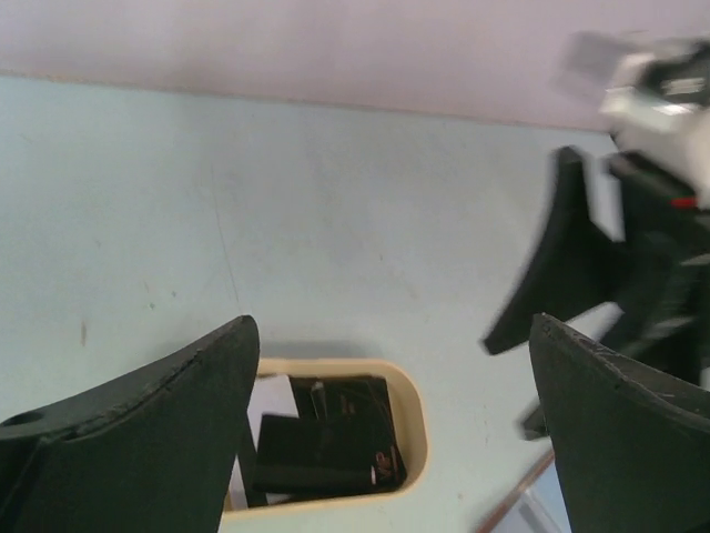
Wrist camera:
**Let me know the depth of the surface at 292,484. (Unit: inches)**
13.1

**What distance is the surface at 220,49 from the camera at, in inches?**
19.5

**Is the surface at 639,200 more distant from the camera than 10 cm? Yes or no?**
yes

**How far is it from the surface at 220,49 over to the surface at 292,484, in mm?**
414

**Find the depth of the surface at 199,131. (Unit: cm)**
50.4

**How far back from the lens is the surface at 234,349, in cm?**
12.8

